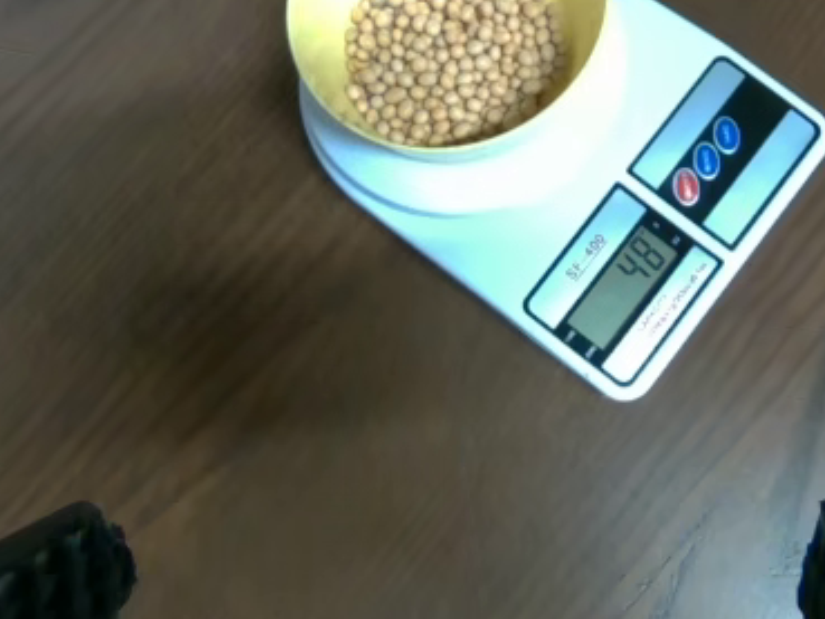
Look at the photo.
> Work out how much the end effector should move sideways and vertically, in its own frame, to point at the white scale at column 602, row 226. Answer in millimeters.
Right by 56 millimeters, then down by 35 millimeters
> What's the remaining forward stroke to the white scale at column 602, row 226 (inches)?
About 8.5 inches
